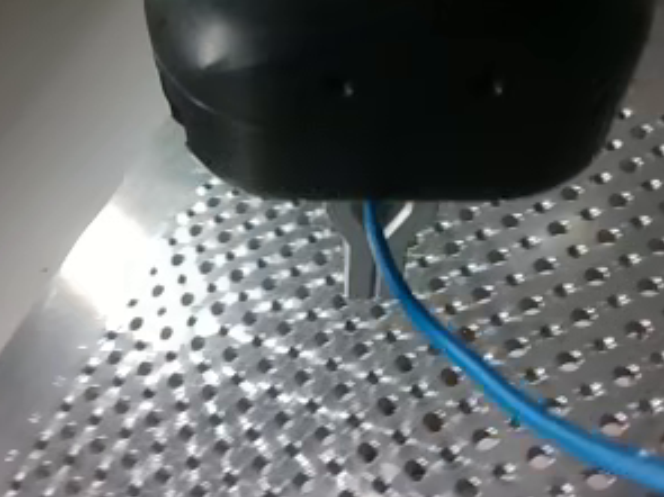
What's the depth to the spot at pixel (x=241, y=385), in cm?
It's about 30.0 cm away.
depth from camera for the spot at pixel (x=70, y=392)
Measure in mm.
Approximately 328 mm.
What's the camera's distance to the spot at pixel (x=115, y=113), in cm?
Roughly 175.0 cm from the viewpoint.
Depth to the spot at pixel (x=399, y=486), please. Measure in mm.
It's roughly 253 mm from the lens.
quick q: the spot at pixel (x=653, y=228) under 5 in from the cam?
no
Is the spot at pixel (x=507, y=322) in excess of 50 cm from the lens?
no
